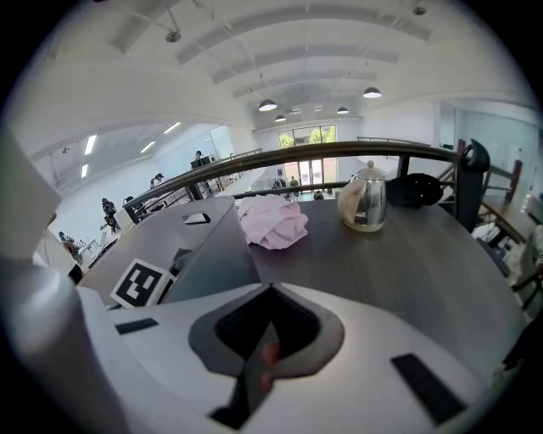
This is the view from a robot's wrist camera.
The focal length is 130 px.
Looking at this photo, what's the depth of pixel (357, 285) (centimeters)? 24.8
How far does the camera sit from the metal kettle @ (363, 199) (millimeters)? 345
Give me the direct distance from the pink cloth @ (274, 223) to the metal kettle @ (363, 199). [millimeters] 289
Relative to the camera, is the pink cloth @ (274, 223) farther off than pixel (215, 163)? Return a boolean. false
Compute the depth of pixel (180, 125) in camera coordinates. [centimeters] 361.4
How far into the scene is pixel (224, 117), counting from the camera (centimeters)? 351.2
